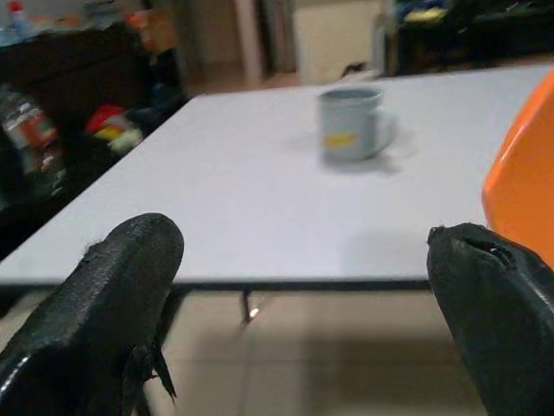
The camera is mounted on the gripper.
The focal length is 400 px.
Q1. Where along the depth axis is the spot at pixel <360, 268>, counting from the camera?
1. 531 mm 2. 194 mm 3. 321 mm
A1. 3. 321 mm

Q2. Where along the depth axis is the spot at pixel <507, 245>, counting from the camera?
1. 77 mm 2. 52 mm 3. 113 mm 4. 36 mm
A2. 1. 77 mm

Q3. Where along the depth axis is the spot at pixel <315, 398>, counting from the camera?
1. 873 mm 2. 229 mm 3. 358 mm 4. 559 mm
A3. 1. 873 mm

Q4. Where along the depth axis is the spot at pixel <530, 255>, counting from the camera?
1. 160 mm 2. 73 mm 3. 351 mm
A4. 2. 73 mm

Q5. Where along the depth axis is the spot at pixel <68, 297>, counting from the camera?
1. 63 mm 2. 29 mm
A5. 1. 63 mm

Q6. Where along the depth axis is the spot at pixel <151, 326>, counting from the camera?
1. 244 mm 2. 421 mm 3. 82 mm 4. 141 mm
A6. 3. 82 mm

